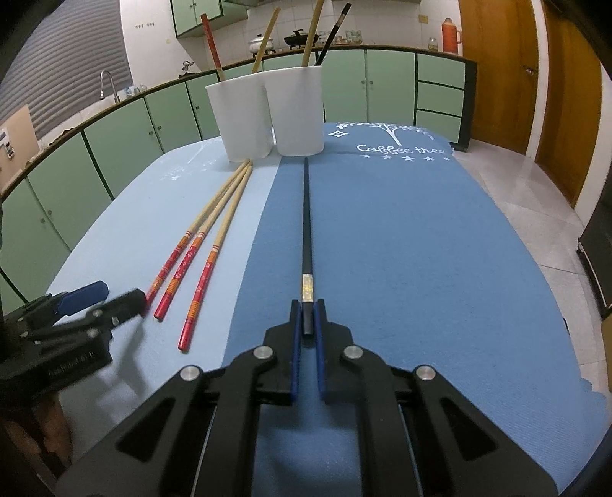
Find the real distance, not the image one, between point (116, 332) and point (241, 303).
about 11.4 centimeters
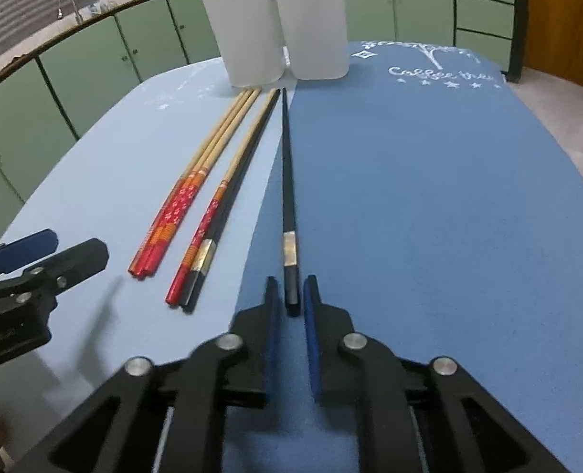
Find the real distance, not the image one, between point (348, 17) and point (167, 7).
about 115.3 centimeters
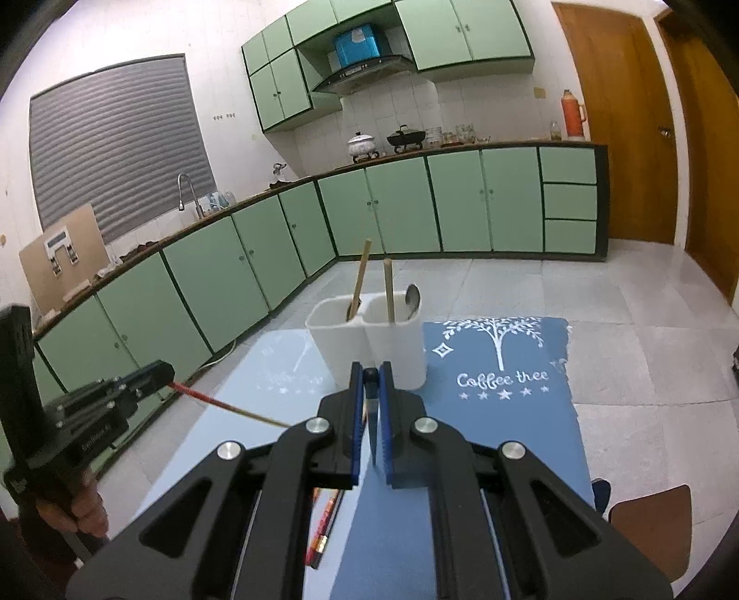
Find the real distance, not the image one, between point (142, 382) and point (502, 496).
about 22.1 centimeters
